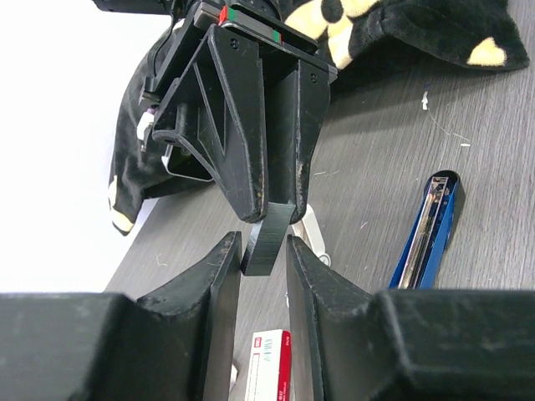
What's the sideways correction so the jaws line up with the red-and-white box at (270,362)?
5 mm to the right, more or less.
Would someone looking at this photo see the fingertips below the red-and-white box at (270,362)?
No.
